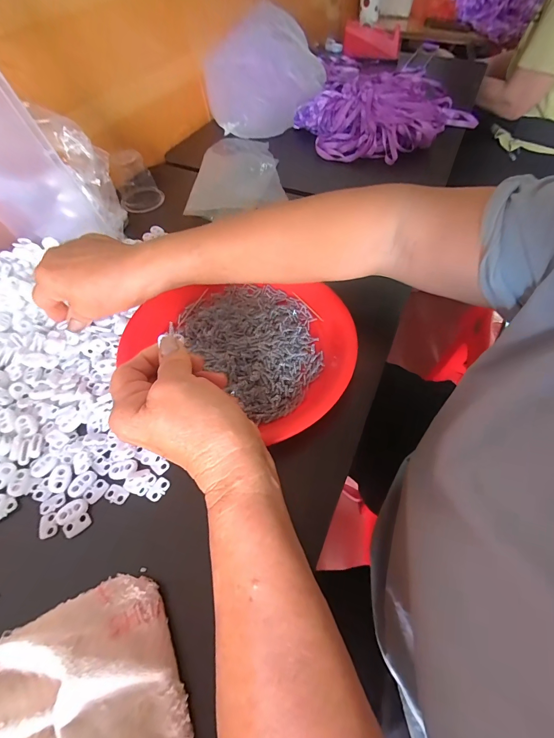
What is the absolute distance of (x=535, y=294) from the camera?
0.684 feet

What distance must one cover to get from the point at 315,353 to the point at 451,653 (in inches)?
9.94

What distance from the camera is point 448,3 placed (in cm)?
104.1

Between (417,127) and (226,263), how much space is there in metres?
0.513

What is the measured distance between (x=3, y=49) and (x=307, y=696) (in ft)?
2.244

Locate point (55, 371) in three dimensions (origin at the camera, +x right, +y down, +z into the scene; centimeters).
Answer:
(-21.6, 0.2, 36.8)

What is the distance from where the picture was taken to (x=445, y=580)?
0.222 m

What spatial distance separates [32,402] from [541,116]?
4.156ft

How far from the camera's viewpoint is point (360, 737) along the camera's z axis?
17.7 centimetres

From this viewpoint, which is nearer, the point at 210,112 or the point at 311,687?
the point at 311,687

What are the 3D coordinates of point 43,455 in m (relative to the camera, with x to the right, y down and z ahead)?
(-0.197, 0.075, 0.322)

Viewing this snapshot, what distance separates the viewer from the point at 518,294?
22.4cm

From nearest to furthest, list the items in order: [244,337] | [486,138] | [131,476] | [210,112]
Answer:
[131,476], [244,337], [210,112], [486,138]

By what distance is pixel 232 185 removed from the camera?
0.521 metres

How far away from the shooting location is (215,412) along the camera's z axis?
213mm

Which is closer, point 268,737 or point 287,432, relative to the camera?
point 268,737

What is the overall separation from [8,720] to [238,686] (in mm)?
129

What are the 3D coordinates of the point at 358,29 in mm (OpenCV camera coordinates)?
(217, -878, 815)

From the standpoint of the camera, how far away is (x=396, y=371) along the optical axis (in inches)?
21.91

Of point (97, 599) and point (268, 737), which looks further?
point (97, 599)

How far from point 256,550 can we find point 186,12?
0.821 meters

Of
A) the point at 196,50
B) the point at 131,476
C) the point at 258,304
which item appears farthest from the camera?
the point at 196,50

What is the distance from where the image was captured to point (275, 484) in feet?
0.742
